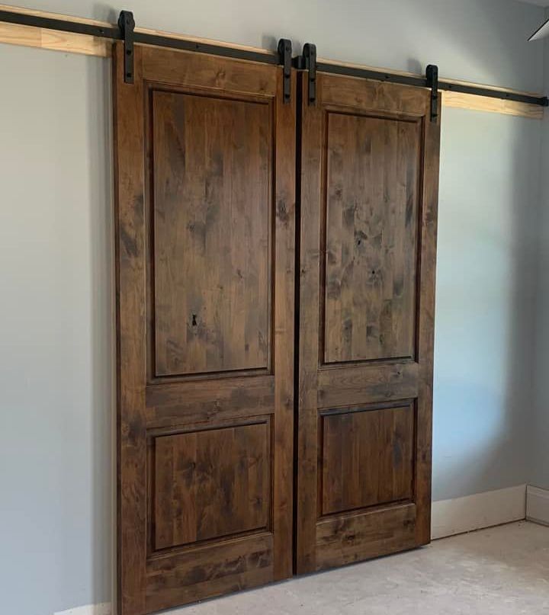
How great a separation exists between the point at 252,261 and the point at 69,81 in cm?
101

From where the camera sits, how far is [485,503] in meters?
3.84

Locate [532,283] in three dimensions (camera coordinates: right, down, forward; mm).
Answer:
(1446, -137, 3949)

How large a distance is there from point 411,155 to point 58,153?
1.66m

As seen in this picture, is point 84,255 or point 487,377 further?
point 487,377

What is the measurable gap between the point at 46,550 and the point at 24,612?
239 mm

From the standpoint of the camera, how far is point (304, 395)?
3168 mm

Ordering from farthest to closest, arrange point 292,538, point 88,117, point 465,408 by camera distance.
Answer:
point 465,408
point 292,538
point 88,117

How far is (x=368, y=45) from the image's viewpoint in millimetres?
3279

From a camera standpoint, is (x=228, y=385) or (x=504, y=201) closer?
(x=228, y=385)

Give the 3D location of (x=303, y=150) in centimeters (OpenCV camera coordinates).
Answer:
(13, -69, 308)

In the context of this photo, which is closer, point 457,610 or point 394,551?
point 457,610

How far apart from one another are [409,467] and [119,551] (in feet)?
4.84

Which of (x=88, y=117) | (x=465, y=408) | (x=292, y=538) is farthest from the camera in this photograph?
(x=465, y=408)

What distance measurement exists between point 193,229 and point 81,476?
107 cm

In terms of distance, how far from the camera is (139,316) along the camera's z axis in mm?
2754

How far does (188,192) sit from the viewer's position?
2.85 meters

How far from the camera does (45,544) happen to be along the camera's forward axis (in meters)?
2.68

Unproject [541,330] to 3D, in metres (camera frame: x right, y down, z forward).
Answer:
(1.49, 0.13, 3.94)

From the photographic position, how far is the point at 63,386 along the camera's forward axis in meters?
2.69

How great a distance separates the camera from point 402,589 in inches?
122

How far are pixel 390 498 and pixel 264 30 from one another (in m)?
2.25

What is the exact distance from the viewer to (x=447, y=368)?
3.67m
